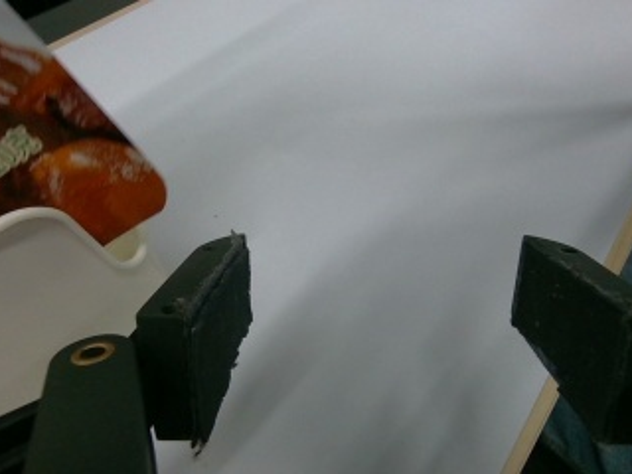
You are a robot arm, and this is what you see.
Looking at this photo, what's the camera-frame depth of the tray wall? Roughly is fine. 123 mm, roughly.
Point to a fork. I can't see the fork here.
